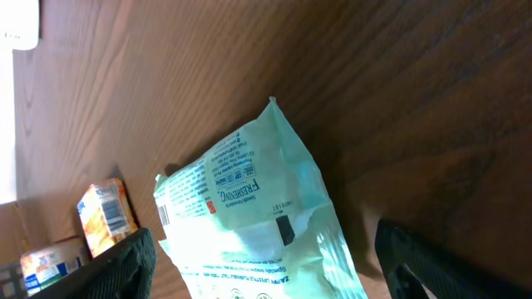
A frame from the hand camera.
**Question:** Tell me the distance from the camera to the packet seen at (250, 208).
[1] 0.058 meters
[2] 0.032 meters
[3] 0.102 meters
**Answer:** [3] 0.102 meters

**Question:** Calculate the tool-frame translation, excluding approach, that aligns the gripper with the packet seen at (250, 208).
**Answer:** left by 0.005 meters; up by 0.008 meters

